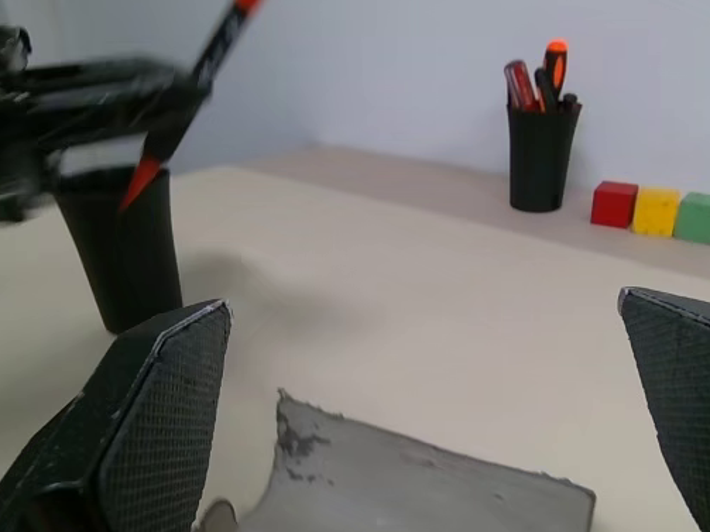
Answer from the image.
farther of the surface at (634, 229) and the surface at (192, 480): surface at (634, 229)
the surface at (544, 182) z-depth (meters): 0.627
the surface at (696, 360) z-depth (meters): 0.075
distant one of the surface at (463, 483), the surface at (130, 407): surface at (463, 483)
camera-to-surface at (678, 394) distance (meters): 0.079
dist the surface at (130, 407) to the surface at (634, 229) (meters): 0.604
line length the surface at (678, 394) to the surface at (696, 360) (meters): 0.007
